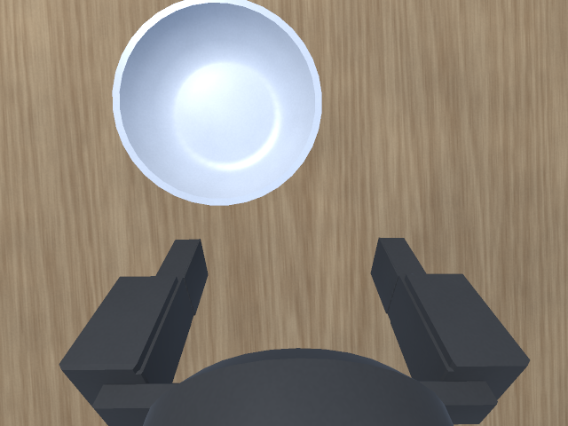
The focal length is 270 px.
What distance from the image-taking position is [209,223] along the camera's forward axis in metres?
0.135

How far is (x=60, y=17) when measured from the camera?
0.428 ft

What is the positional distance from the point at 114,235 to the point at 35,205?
0.040 metres

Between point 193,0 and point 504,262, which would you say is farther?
point 504,262

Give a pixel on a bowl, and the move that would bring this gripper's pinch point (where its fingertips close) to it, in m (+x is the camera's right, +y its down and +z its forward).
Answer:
(216, 100), offset (-0.035, -0.075, 0.003)

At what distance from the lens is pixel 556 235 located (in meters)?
0.142

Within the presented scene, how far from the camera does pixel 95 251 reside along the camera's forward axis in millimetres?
134

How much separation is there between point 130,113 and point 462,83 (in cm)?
16.2

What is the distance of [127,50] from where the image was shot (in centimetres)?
11.5

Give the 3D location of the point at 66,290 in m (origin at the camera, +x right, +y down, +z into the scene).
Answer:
(-0.108, 0.039, 0.134)

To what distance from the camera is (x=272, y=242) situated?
137 mm

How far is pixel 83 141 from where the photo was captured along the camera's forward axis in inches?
5.20

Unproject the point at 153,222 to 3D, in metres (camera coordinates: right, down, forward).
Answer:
(-0.065, 0.005, 0.134)

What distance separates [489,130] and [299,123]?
0.100 meters

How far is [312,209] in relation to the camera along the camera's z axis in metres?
0.137

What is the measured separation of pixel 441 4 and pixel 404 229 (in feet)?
0.380
